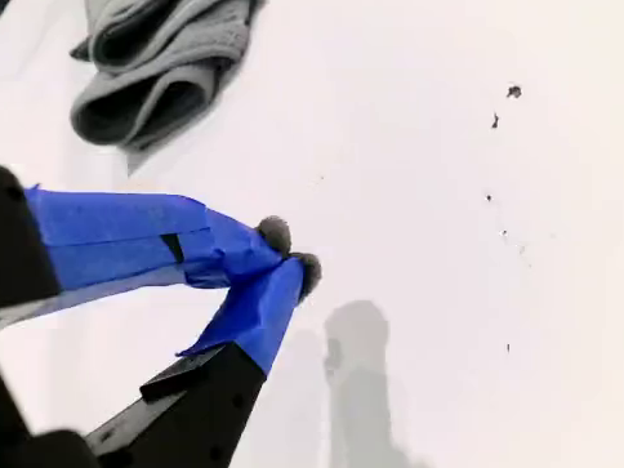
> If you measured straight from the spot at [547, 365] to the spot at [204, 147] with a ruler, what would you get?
The segment joining the spot at [547, 365] and the spot at [204, 147] has a length of 167 millimetres.
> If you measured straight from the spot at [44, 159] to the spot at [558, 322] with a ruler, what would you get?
The segment joining the spot at [44, 159] and the spot at [558, 322] has a length of 341 millimetres.
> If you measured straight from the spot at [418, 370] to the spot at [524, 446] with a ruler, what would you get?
The segment joining the spot at [418, 370] and the spot at [524, 446] has a length of 30 millimetres.
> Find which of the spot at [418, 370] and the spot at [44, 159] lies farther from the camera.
Comparing how far the spot at [418, 370] and the spot at [44, 159] are from the camera, the farther is the spot at [44, 159].
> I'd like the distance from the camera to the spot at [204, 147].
The depth at the spot at [204, 147] is 243 millimetres.
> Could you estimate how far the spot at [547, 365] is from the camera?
The camera is separated from the spot at [547, 365] by 119 millimetres.
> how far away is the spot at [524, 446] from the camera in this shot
The spot at [524, 446] appears at a camera distance of 118 millimetres.
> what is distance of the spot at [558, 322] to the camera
The depth of the spot at [558, 322] is 120 millimetres.
